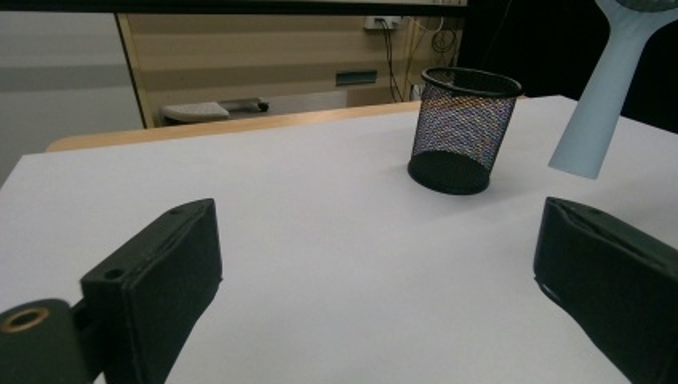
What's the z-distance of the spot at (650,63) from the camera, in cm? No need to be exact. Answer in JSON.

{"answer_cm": 83}

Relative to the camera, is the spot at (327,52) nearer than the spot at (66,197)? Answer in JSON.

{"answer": false}

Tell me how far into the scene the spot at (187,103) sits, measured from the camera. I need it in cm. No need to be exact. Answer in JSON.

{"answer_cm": 137}

